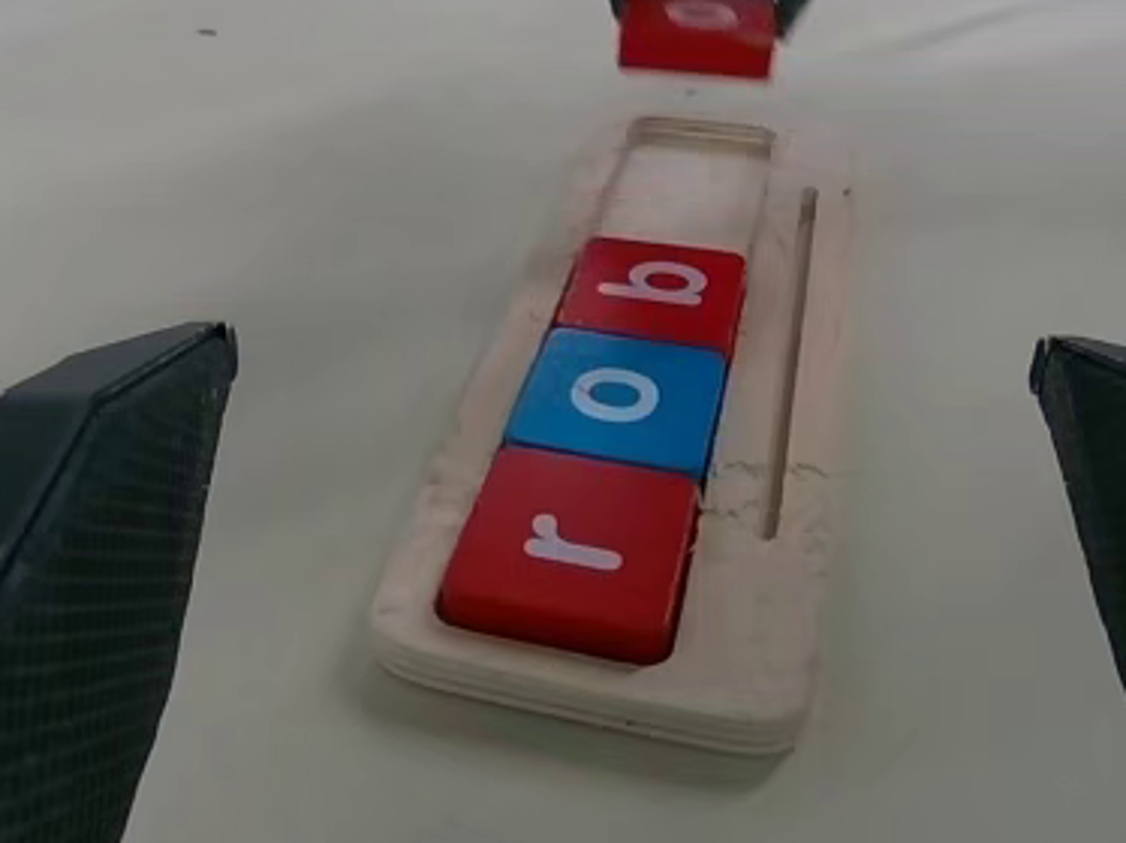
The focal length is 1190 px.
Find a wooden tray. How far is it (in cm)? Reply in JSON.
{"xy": [706, 185], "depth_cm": 29.5}
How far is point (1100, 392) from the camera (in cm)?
9.1
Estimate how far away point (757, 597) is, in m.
0.186
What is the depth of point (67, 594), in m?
0.068
